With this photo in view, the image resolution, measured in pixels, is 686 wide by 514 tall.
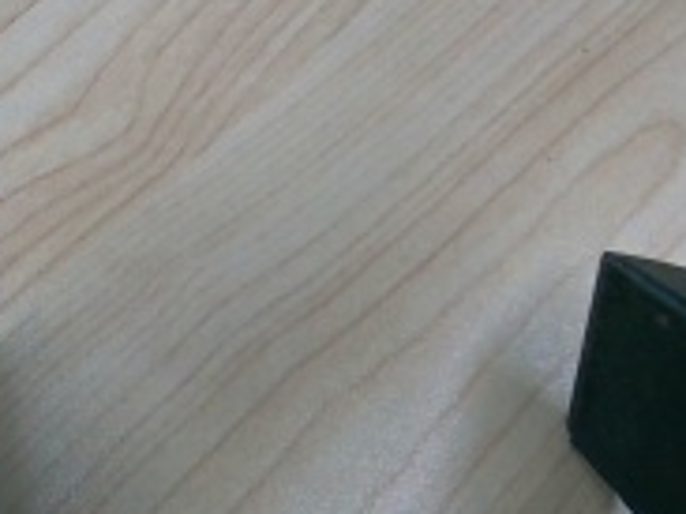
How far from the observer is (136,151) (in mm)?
117

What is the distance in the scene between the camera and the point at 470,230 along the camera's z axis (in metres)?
0.119

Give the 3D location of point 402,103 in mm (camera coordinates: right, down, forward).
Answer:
(8, -23, 128)

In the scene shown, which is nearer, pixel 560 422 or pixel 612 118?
pixel 560 422

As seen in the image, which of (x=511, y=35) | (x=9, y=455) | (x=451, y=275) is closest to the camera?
(x=9, y=455)

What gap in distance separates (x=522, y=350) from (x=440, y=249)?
0.058 ft

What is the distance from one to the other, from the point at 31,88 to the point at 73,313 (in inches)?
1.51

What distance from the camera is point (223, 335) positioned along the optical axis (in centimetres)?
10.5

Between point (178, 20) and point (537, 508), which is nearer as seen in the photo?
point (537, 508)

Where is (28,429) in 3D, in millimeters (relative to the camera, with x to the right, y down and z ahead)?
(-39, 21, 94)

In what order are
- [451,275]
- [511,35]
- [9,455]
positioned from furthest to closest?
[511,35] → [451,275] → [9,455]

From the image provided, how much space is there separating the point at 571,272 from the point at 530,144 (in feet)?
0.070

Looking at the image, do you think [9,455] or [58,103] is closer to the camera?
[9,455]

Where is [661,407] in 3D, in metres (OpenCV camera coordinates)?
(0.030, 0.015, 0.084)

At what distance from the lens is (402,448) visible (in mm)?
102

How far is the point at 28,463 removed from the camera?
3.64 inches

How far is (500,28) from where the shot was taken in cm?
13.8

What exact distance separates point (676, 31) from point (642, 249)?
0.042m

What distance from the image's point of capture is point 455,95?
5.14 inches

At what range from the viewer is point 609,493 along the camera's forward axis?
0.104 meters

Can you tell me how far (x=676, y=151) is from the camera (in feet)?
0.432

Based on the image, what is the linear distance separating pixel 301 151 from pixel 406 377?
37 millimetres

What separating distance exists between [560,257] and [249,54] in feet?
0.180
